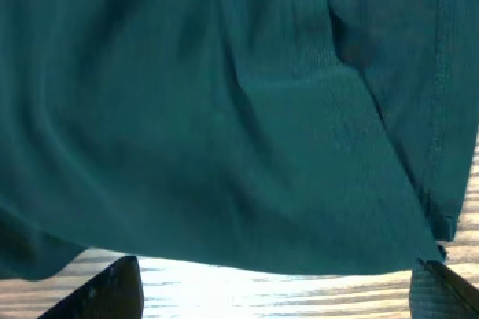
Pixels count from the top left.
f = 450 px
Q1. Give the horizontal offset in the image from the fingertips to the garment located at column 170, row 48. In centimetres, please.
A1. Left 5.3 cm

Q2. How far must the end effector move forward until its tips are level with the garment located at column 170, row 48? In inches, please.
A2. About 4.9 in

